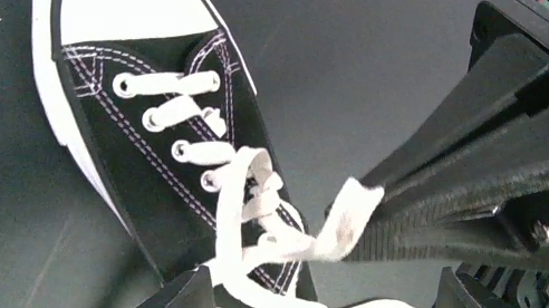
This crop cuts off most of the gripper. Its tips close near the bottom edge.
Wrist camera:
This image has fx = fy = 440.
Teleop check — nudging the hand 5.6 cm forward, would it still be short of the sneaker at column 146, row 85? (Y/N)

Y

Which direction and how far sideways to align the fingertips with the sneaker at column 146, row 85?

Left 7.0 cm

